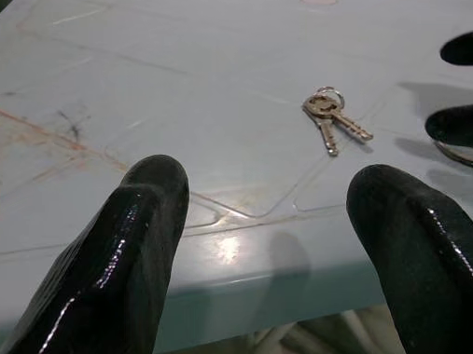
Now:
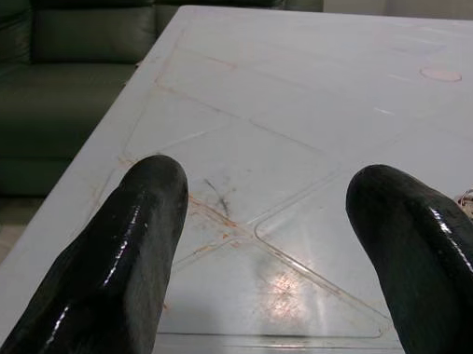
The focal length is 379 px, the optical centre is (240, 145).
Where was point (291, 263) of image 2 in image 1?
hidden
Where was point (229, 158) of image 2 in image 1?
[88, 90]
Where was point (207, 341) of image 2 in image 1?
[33, 253]
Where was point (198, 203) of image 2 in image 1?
[47, 133]
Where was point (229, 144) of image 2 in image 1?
[90, 77]
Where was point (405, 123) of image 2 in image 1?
[277, 43]
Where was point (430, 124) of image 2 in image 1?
[301, 41]
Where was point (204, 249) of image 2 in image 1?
[45, 173]
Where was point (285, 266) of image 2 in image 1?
hidden
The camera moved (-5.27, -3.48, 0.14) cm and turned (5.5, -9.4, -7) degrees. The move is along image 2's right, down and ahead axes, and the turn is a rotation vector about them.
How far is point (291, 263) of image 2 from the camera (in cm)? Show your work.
Same point in image 1: hidden, so can't triangulate
Depth by eye ≈ 20.8 cm
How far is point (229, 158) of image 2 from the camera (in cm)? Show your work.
Same point in image 1: (88, 90)
Lens distortion: small
With the camera's turn undone = (88, 90) rotated by (-5.5, 9.4, 7) degrees = (163, 115)
Parallax in x = 163 - 229 = -66 px
Pixels from centre = 163 - 240 = -77 px
Depth = (focal length × move right - pixels from centre × move ahead) / parallax = (379 × (-5.27) - (-77) × 0.14) / (-66) = (-1997.33 - (-10.78)) / (-66) = -1986.55 / (-66) = 30.1 cm
